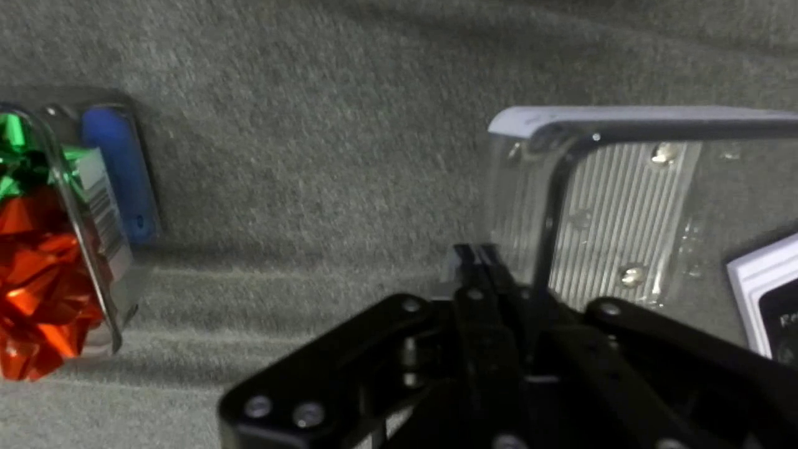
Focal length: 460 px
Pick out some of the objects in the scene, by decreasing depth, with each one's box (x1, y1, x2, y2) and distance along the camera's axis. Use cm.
- blue plastic object: [81, 107, 158, 244]; 20.2 cm
- red gift bow: [0, 187, 103, 380]; 17.1 cm

